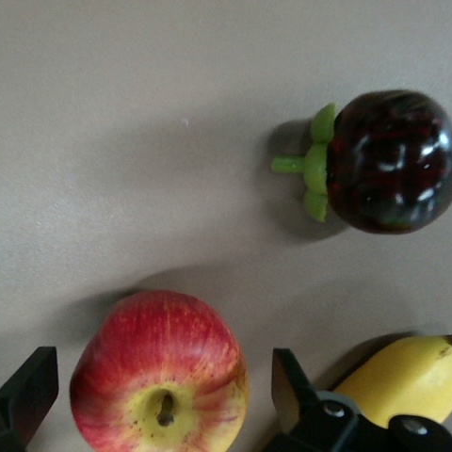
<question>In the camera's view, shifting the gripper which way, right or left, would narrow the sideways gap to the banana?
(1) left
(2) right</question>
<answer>2</answer>
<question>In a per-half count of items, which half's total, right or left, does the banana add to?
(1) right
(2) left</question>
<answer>1</answer>
